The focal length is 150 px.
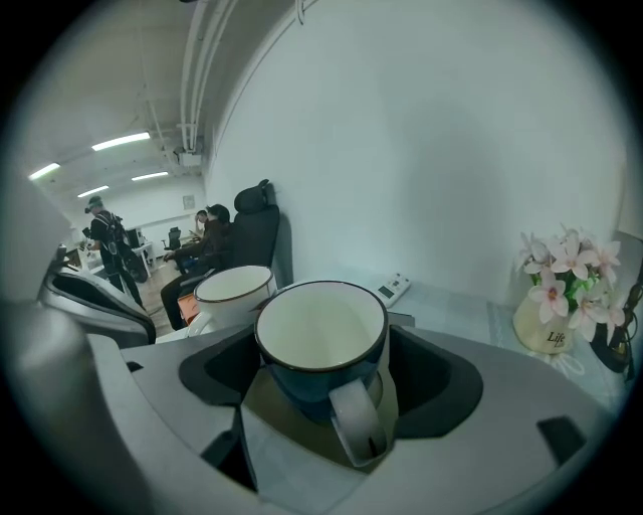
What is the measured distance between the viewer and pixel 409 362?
0.260ft

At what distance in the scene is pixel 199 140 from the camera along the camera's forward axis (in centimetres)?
246.4

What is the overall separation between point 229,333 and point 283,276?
850mm

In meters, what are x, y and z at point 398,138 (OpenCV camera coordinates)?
(0.178, -0.279, 0.287)

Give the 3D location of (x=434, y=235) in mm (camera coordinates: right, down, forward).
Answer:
(251, -45, 298)

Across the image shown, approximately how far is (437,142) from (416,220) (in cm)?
18.3

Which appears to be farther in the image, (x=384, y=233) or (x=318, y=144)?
(x=318, y=144)

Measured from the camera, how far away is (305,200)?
594mm

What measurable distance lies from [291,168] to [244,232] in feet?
1.652

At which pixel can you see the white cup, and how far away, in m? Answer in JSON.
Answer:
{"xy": [232, 288], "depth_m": 0.143}

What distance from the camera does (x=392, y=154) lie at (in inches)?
12.24

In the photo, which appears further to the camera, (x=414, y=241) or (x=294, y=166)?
(x=294, y=166)

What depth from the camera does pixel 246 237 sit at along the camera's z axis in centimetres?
85.5

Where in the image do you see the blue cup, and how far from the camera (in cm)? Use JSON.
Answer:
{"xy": [323, 346], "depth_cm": 9.4}

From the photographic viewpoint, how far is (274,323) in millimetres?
102

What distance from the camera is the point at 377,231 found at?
40.5 centimetres

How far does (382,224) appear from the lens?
0.389 metres

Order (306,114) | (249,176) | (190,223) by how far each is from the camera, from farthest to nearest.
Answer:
(190,223)
(249,176)
(306,114)

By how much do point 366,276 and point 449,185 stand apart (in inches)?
12.15
